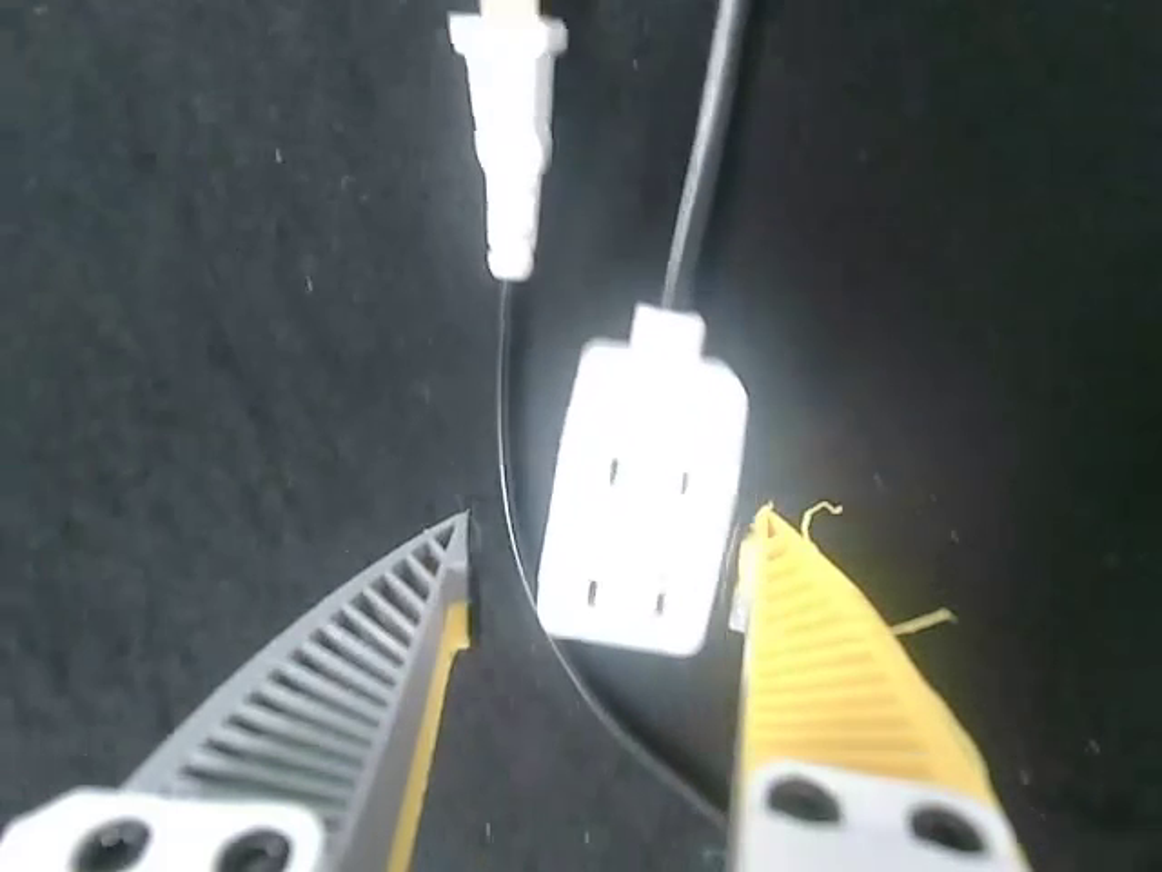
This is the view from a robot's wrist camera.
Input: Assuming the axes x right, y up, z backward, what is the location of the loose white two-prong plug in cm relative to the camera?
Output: (-0.8, 4.3, -12.1)
